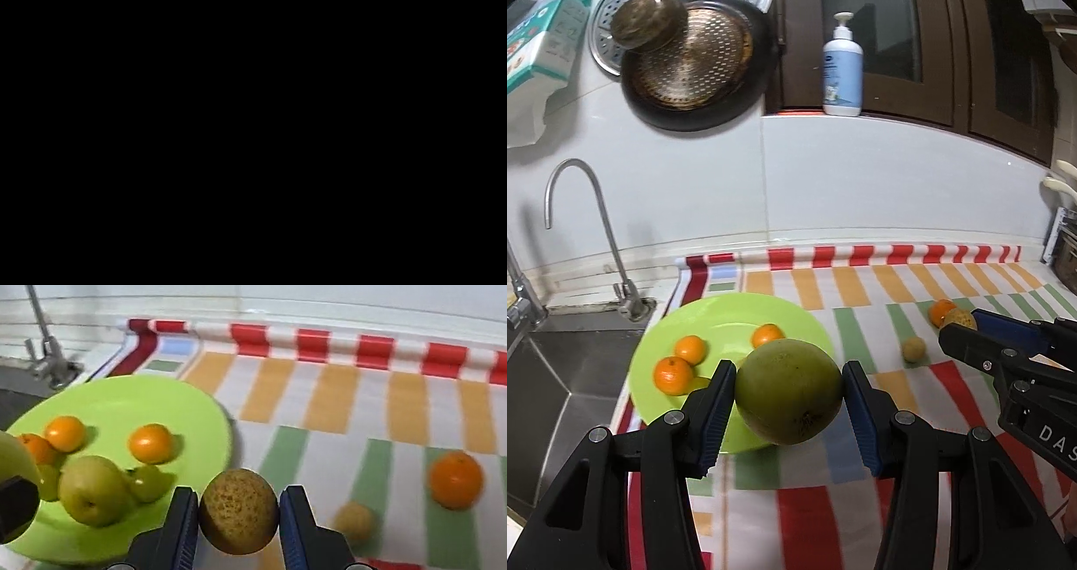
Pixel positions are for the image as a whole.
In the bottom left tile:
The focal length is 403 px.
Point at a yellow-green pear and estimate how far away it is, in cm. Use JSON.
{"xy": [93, 488], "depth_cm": 24.7}
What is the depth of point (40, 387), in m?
0.480
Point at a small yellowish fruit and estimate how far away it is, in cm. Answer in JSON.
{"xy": [354, 520], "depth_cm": 23.4}
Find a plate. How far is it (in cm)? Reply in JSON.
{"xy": [115, 399], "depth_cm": 38.4}
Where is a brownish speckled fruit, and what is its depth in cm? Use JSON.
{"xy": [240, 511], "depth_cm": 10.7}
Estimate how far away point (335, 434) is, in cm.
33.1
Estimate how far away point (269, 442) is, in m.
0.332
